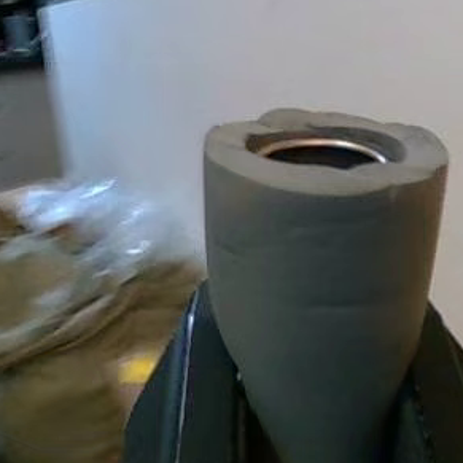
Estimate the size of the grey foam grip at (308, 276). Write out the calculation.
Physical size ≈ 4.2 cm
Edge pixels: (282, 460), (332, 113)
Apparent size = √((332 - 282)² + (460 - 113)²) = 351 px
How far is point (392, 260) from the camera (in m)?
0.064
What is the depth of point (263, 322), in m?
0.067
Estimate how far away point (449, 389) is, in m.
0.073
